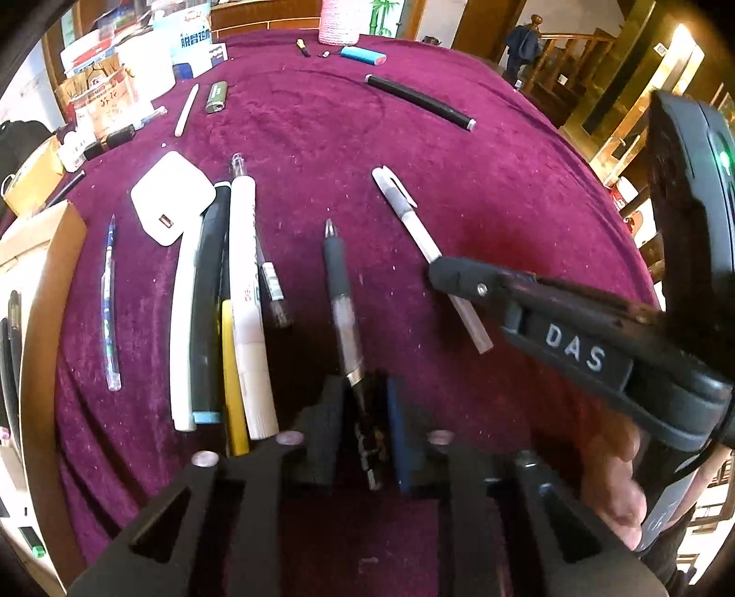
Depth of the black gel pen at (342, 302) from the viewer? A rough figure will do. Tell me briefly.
Roughly 0.14 metres.

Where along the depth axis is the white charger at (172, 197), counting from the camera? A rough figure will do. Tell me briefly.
Approximately 0.12 metres.

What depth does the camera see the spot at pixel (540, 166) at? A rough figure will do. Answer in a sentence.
The spot at pixel (540, 166) sits about 0.25 metres away.

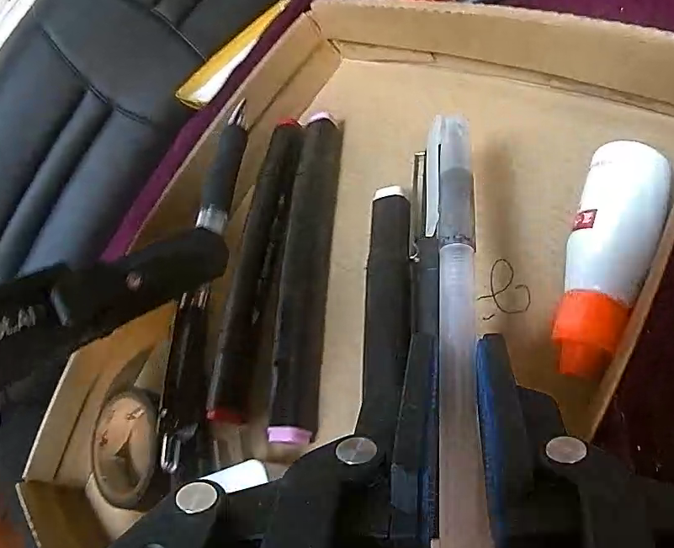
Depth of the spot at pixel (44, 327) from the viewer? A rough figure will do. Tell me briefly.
Roughly 0.10 metres.

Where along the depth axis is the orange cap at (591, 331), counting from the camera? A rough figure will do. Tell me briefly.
Approximately 0.12 metres.

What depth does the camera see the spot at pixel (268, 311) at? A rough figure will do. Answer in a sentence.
The spot at pixel (268, 311) sits about 0.22 metres away.

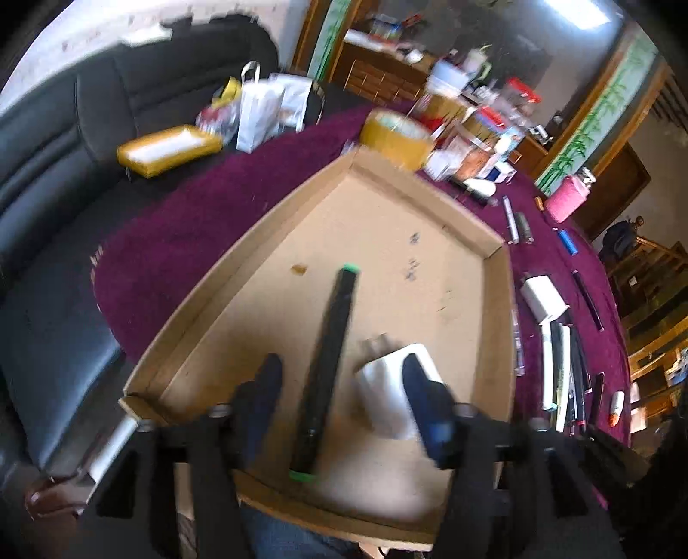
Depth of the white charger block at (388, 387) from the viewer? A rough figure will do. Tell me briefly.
Roughly 0.14 metres.

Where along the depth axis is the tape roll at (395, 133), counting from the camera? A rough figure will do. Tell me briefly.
Approximately 0.30 metres.

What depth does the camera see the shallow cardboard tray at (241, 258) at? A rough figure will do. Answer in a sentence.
The shallow cardboard tray at (241, 258) sits about 0.15 metres away.

